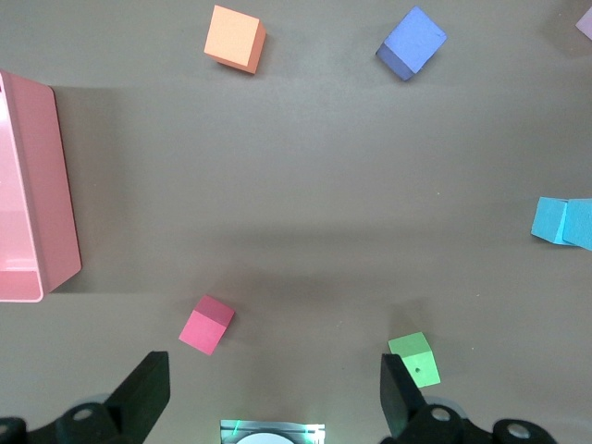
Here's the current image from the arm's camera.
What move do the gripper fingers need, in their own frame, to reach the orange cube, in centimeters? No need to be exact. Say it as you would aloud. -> left: seven centimetres, up: twenty-eight centimetres, forward: thirty-three centimetres
